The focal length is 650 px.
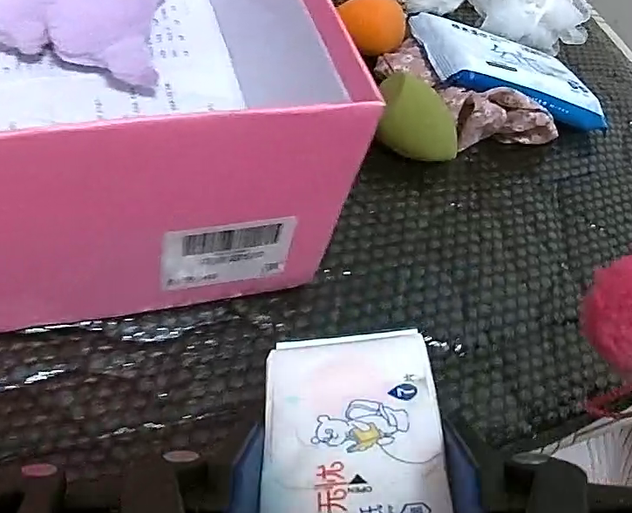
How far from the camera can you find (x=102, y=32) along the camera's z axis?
0.32 meters

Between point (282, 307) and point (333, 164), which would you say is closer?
point (333, 164)

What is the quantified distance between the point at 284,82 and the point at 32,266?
0.442ft

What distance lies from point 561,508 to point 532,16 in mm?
408

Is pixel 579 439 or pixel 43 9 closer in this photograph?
pixel 579 439

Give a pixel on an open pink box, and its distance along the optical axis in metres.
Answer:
(61, 228), 0.199 metres

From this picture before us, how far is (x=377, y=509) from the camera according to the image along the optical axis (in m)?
0.12

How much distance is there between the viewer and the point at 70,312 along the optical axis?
9.56 inches

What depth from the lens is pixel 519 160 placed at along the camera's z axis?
14.91 inches

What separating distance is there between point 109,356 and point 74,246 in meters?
0.06

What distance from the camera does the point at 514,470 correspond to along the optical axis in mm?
108

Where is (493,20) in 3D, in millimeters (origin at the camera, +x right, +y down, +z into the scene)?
(121, -164, 418)

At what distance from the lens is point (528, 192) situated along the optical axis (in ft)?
1.19

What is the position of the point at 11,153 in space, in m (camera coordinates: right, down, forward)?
(-0.085, -0.029, 0.167)

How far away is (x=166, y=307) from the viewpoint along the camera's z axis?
0.26 m

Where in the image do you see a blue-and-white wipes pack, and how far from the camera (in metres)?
[505, 70], 0.354 metres

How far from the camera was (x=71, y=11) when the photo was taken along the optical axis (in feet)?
1.04

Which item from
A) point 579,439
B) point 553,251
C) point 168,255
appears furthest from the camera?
point 553,251

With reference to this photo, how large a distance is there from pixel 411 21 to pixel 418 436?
0.32 meters

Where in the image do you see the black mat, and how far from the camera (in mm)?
(517, 228), 343 mm
